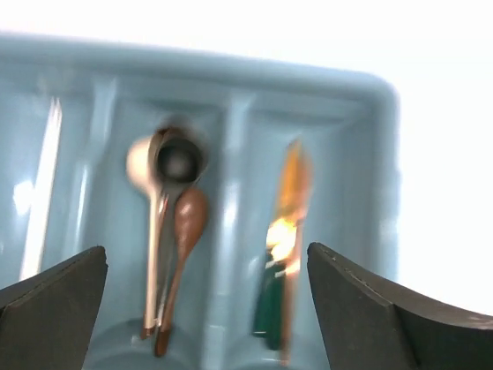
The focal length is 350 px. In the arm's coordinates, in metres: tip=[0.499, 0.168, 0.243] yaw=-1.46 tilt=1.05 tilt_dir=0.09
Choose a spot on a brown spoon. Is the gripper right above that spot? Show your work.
Brown spoon: at (192, 205)
Going straight down, the gripper lands at: (208, 261)
Gap right in the image ≈ -0.014 m
Gap up in the image ≈ 0.053 m
Image right, in the arm's axes = (cos(yaw), sin(yaw)) = (cos(-1.46), sin(-1.46)) = (0.111, -0.994)
Image up, in the arm's axes = (-sin(yaw), cos(yaw)) = (0.994, 0.111)
Move = gap right × image right + gap up × image up = -0.014 × (0.111, -0.994) + 0.053 × (0.994, 0.111) = (0.051, 0.020) m
Target = tip + move = (0.499, 0.168) + (0.051, 0.020) = (0.550, 0.188) m
Distance to move = √(0.051² + 0.020²) = 0.055 m
Lined up (within 0.02 m)? 0.055 ≥ 0.02, so no
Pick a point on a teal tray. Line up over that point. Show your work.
Teal tray: at (115, 90)
Going straight down, the gripper lands at: (208, 261)
Gap right in the image ≈ -0.082 m
Gap up in the image ≈ 0.153 m
Image right, in the arm's axes = (cos(yaw), sin(yaw)) = (cos(-1.46), sin(-1.46)) = (0.111, -0.994)
Image up, in the arm's axes = (-sin(yaw), cos(yaw)) = (0.994, 0.111)
Move = gap right × image right + gap up × image up = -0.082 × (0.111, -0.994) + 0.153 × (0.994, 0.111) = (0.143, 0.098) m
Target = tip + move = (0.499, 0.168) + (0.143, 0.098) = (0.642, 0.266) m
Distance to move = √(0.143² + 0.098²) = 0.173 m
Already lined up (within 0.02 m)? 0.173 ≥ 0.02, so no
